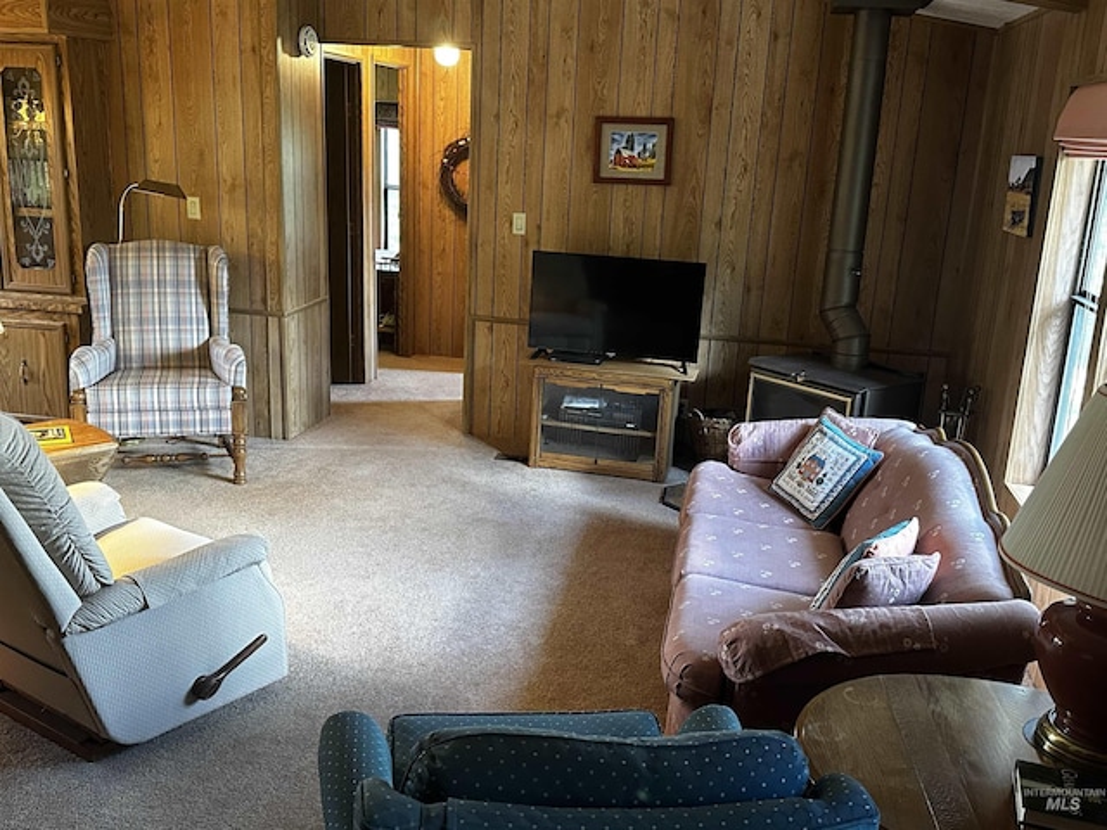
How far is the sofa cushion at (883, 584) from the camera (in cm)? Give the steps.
Opposite edges: (814, 600), (928, 589)
Real size: about 27.9 cm
Apparent size = sqrt((928 - 814)^2 + (600 - 589)^2) = 115 px
Focal length: about 980 px
Depth = focal length * real size / apparent size = 980 * 27.9 / 115 = 237.8 cm
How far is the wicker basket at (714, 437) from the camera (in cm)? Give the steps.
Opposite edges: (700, 409), (700, 460)
Real size: about 26.6 cm
Apparent size = 460 - 409 = 51 px
Depth = focal length * real size / apparent size = 980 * 26.6 / 51 = 511.1 cm
